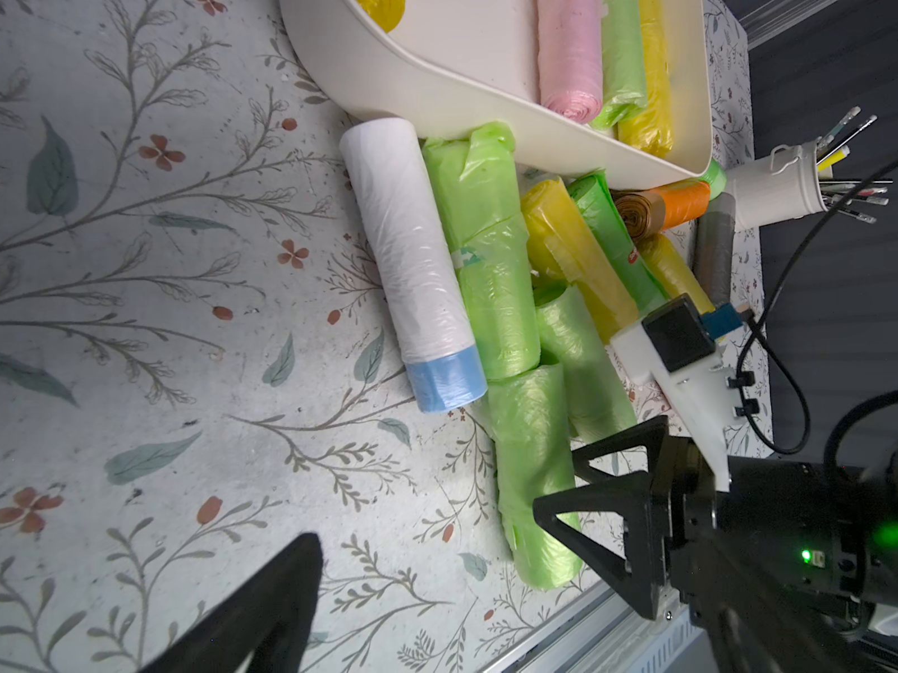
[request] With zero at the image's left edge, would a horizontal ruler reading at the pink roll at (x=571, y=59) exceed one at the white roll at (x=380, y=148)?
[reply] yes
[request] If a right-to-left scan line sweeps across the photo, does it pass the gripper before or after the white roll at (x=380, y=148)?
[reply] before
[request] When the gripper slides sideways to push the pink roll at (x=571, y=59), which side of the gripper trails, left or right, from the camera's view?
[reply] left
